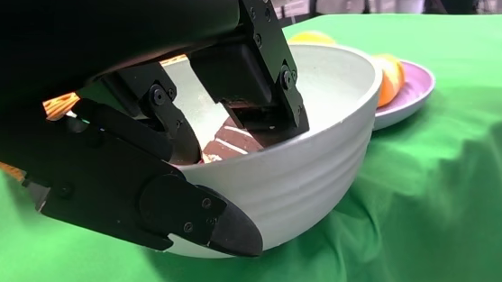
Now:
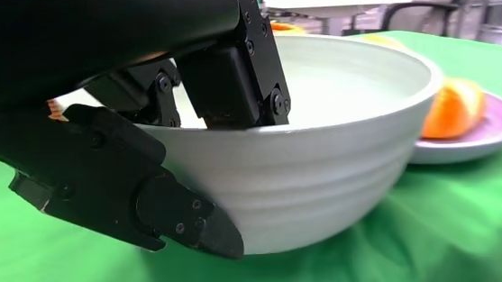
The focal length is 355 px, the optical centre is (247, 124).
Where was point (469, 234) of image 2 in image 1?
[408, 181]
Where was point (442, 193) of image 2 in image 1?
[384, 153]
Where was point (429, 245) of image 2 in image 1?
[380, 197]
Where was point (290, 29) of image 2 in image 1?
hidden
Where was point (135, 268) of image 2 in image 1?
[148, 278]
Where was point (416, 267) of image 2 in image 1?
[373, 216]
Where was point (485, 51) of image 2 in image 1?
[401, 21]
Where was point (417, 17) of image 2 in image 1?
out of view
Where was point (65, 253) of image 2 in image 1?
out of view
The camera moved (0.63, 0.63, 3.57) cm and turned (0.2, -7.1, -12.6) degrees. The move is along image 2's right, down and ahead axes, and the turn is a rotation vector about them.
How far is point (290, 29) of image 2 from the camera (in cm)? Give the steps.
In image 1: hidden, so can't triangulate
Depth ≈ 37.9 cm
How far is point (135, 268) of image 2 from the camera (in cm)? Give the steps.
In image 1: (148, 278)
Lens distortion: small
With the camera's turn undone = (148, 278) rotated by (-0.2, 7.1, 12.6) degrees = (164, 255)
Parallax in x = 164 - 135 = 29 px
Pixels from centre = 164 - 247 = -83 px
Depth = (focal length · move right - pixels from centre · move ahead) / parallax = (355 · 0.63 - (-83) · 3.57) / 29 = (223.65 - (-296.31)) / 29 = 519.96 / 29 = 17.9 cm
